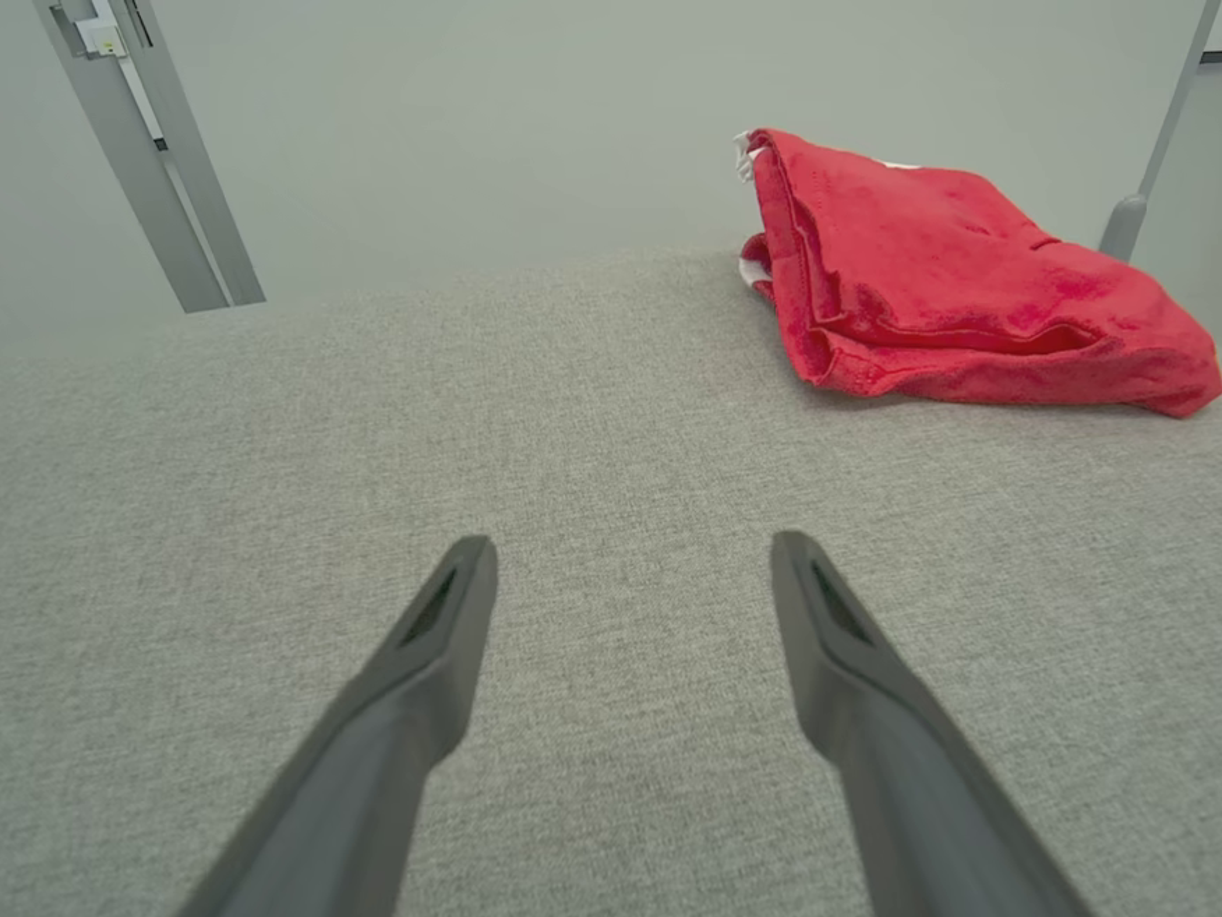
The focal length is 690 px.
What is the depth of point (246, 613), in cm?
18.9
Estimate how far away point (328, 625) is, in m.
0.18
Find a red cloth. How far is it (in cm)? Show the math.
Position in the image: (939, 304)
Edge pixels: (745, 247), (1214, 350)
Span in the image = sqrt((1214 - 745)^2 + (350 - 247)^2) = 480 px
True span: about 18.5 cm
Depth = focal length * true span / span in the image = 690 * 18.5 / 480 = 26.6 cm
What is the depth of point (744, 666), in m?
0.17
